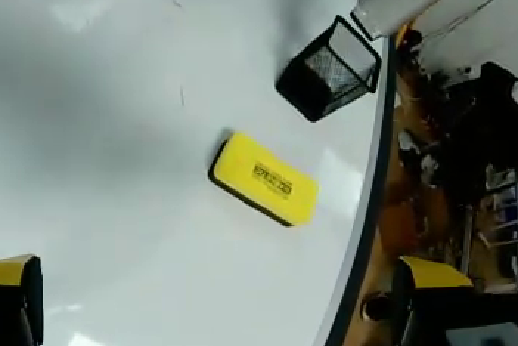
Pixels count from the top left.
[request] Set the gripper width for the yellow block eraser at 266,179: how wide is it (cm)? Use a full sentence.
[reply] The span of the yellow block eraser at 266,179 from edge to edge is 5.3 cm.
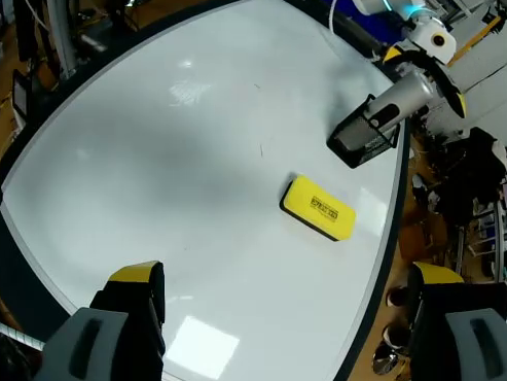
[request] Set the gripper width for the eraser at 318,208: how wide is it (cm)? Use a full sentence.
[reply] The span of the eraser at 318,208 from edge to edge is 5.4 cm.
